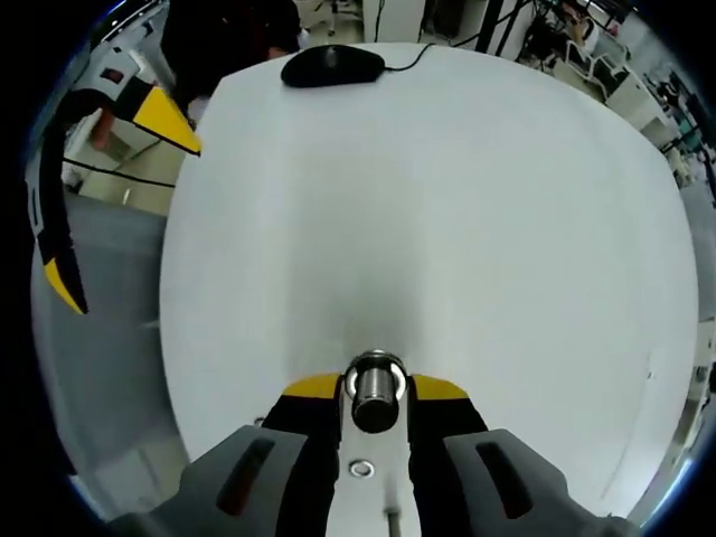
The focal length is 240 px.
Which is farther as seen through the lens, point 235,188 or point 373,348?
point 235,188

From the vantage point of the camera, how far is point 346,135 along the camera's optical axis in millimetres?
176

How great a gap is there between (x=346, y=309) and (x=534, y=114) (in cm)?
29.4

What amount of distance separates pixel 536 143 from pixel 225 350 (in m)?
0.342

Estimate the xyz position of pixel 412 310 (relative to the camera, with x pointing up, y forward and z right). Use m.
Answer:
(-0.024, 0.151, 0.030)

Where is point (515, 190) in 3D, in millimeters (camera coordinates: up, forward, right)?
(69, 161, 124)

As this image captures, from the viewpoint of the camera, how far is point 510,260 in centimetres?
15.3

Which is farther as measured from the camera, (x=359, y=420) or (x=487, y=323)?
(x=487, y=323)

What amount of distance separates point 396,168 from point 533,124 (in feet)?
0.590

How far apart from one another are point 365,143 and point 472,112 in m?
0.117

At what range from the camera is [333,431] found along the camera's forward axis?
0.067m

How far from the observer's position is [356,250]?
159 millimetres

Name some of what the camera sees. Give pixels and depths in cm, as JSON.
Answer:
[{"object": "large bolt", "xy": [377, 393], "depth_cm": 8.9}]

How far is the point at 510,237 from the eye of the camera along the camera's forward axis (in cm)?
15.5

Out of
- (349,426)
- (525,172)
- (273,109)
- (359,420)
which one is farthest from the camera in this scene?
(273,109)

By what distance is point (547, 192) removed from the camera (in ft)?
0.523

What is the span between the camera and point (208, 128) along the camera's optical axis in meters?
0.194

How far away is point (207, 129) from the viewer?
0.194m
